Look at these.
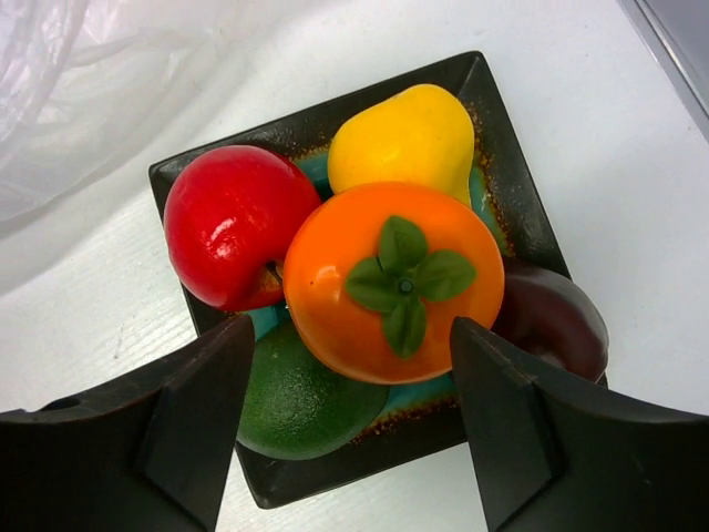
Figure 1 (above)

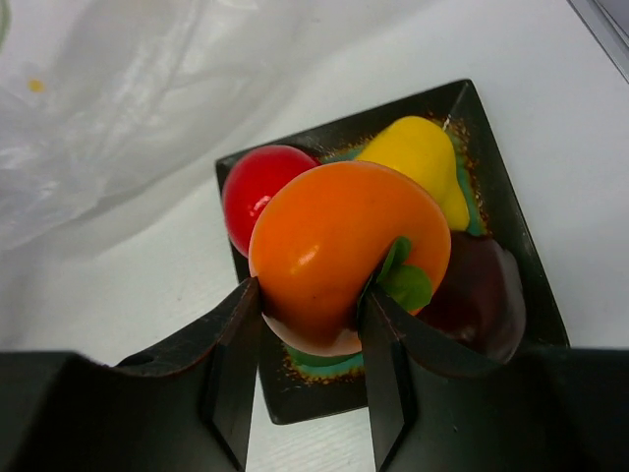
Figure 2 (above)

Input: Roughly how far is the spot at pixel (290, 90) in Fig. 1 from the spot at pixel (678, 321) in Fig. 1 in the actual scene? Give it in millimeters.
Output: 276
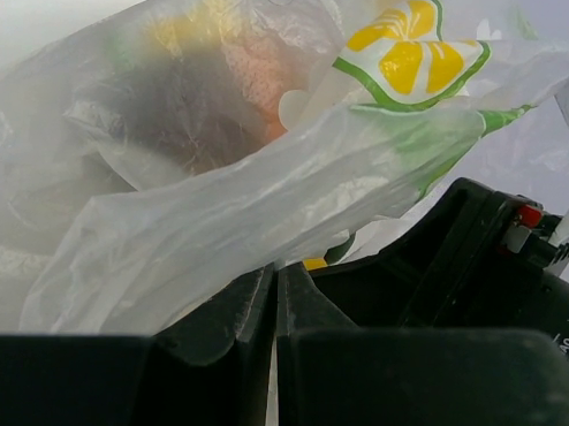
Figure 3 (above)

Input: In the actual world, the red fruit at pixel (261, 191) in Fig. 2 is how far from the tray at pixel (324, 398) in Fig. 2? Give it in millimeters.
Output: 149
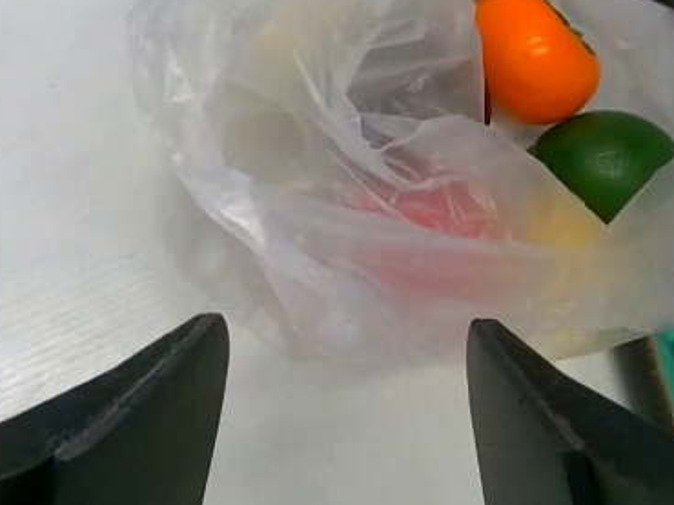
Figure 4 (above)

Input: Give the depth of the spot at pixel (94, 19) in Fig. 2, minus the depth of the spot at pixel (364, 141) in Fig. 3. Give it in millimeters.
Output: 224
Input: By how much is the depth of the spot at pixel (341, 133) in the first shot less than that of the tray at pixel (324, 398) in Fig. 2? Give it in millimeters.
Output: 59
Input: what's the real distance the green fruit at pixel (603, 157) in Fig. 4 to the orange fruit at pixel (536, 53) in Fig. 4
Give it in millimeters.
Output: 64
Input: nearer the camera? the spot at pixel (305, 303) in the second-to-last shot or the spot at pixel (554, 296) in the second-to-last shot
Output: spot at pixel (305, 303) in the second-to-last shot
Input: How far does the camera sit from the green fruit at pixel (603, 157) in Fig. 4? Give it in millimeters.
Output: 366
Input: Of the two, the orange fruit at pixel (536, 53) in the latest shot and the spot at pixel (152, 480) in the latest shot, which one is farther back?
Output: orange fruit at pixel (536, 53) in the latest shot
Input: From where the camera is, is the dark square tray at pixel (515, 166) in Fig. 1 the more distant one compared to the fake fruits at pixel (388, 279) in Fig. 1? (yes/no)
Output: yes
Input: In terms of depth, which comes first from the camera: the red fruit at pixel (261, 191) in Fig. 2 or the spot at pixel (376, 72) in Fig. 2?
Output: red fruit at pixel (261, 191) in Fig. 2
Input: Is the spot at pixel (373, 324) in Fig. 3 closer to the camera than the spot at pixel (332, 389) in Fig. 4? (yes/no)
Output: yes
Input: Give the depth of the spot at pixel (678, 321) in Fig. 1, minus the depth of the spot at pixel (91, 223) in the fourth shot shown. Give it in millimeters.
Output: -79
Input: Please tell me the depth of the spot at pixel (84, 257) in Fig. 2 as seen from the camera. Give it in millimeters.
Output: 337
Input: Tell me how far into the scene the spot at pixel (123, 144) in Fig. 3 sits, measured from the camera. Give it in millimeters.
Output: 255
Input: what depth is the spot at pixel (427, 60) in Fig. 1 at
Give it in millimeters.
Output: 272
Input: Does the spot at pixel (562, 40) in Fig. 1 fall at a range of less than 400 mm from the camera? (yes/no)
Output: yes
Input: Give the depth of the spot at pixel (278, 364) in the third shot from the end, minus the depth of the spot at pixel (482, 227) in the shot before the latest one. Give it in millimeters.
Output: 128
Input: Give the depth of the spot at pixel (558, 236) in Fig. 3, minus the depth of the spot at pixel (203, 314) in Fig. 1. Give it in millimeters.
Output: -87
